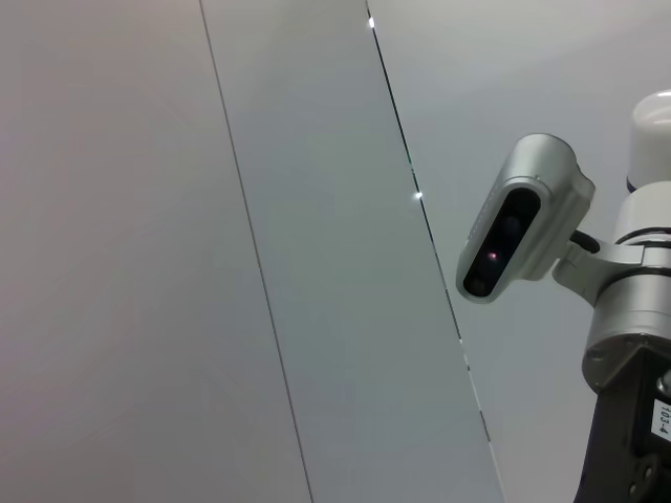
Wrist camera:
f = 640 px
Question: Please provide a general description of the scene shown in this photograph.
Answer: The photograph shows a large, pale surface divided into panels by thin, slanting seams, with small bright points of light showing along one of them. On the right, a silver device with a dark, glossy front is attached by a bracket to white and silver cylindrical equipment. Below that equipment is a black part bearing a white label.

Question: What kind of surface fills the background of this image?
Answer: Plain, pale panels with thin seams

Question: For this image, determine the depth of the pale panelled wall located at [266, 262]. I need it in mm. Just the number.
Answer: 661

Question: Measure how far point [111, 372] and the pale panelled wall located at [266, 262] are from each other. I need it in mm. Just the number.
Answer: 216

Question: What is the distance between the camera and point [111, 372], in mm? Just the number.
Answer: 488

Question: Is point [396, 393] in excess of 2000 millimetres from the lens? True or false?
Answer: false

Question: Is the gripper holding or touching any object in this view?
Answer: No object can be seen being held or touched by a gripper in this view.

